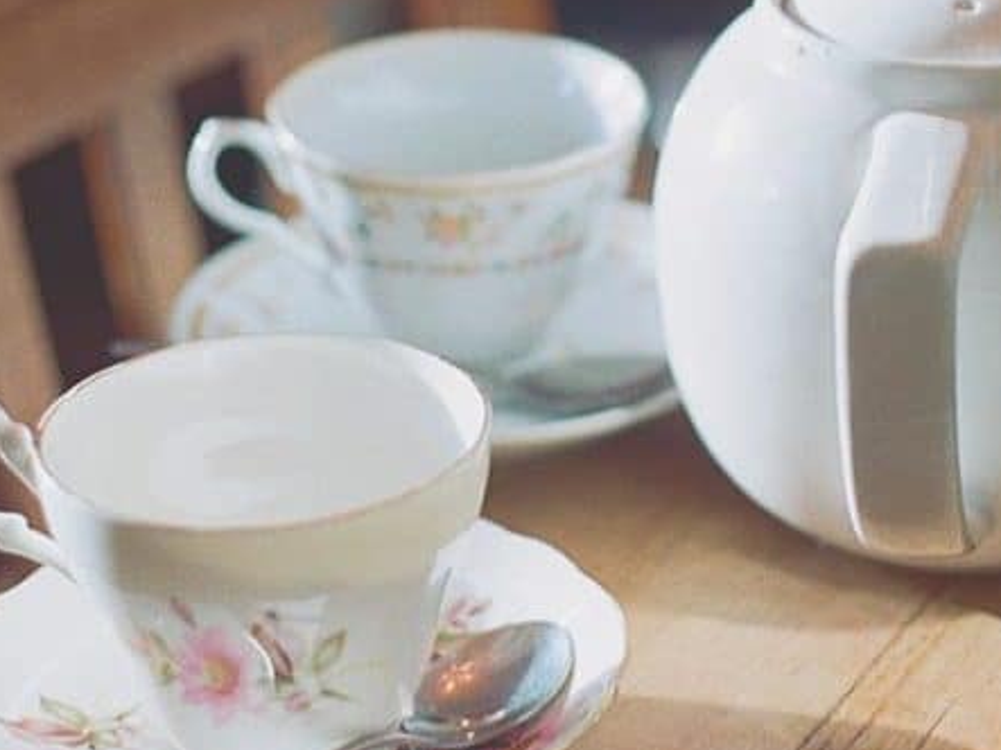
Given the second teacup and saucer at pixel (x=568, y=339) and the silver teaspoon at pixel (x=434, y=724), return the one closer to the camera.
silver teaspoon
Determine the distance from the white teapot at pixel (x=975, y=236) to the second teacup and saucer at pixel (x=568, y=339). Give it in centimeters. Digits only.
20.5
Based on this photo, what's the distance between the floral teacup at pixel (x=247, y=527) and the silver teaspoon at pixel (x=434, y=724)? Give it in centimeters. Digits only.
7.1
